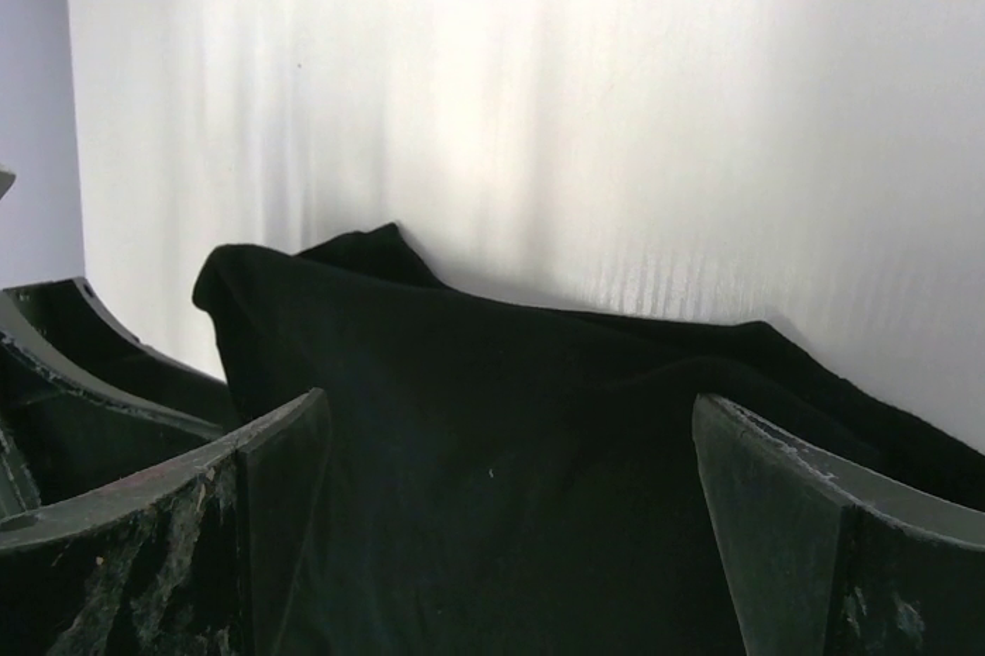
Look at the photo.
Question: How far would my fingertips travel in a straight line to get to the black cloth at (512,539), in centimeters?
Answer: I estimate 6.1 centimeters.

